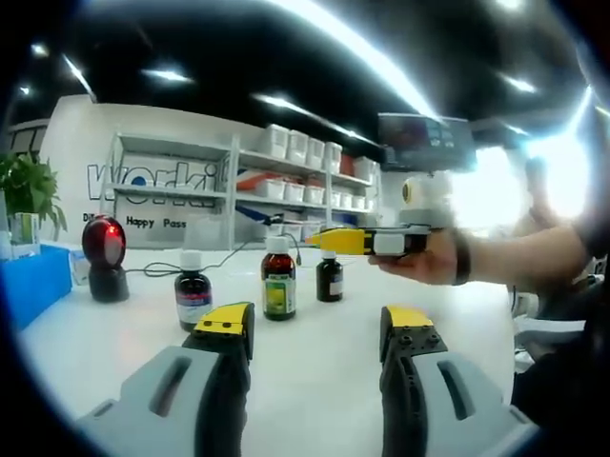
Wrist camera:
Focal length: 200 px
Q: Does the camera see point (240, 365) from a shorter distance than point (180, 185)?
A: yep
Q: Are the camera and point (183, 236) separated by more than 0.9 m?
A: yep
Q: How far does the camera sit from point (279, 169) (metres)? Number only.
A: 2.98
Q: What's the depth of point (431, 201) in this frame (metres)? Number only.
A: 0.21
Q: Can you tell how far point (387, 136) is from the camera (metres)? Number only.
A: 1.03
